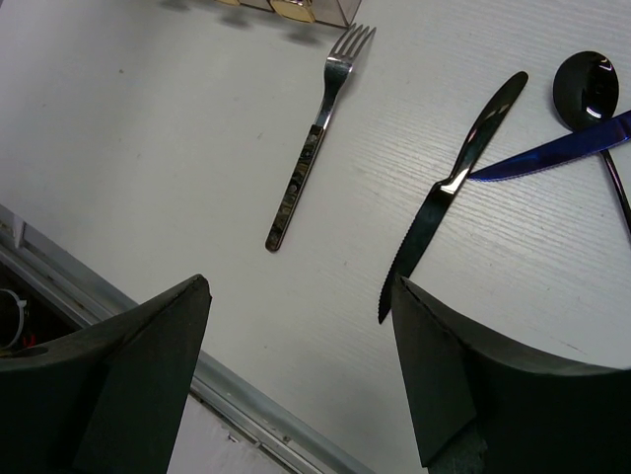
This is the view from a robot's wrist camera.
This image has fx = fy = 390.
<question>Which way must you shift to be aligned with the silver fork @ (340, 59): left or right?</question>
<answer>Right</answer>
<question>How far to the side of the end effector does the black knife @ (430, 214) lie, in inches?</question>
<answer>3.7 inches right</answer>
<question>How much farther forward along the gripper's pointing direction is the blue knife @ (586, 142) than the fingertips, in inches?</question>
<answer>Roughly 5.6 inches</answer>
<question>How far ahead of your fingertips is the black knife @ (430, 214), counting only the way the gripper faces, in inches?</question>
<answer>Roughly 5.0 inches</answer>
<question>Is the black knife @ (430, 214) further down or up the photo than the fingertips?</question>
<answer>Up</answer>
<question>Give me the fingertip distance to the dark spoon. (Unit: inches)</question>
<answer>Roughly 9.8 inches</answer>
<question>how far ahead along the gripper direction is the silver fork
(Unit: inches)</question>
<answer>Roughly 9.4 inches</answer>
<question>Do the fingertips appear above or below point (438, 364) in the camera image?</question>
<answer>Above</answer>
